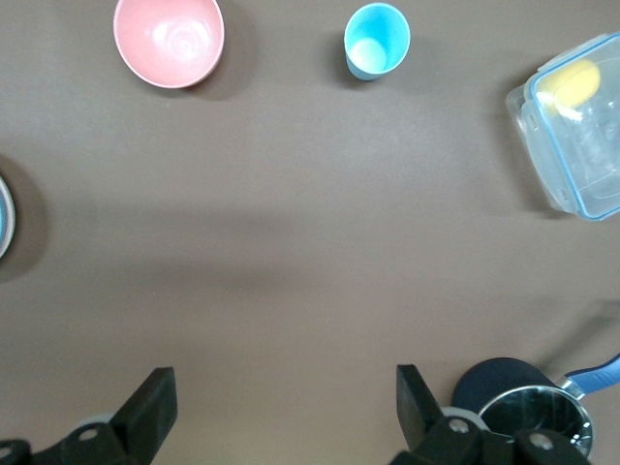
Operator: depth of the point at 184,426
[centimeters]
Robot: 60.2 cm
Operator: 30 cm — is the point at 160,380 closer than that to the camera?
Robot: yep
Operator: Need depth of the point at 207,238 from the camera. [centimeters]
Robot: 55.1 cm
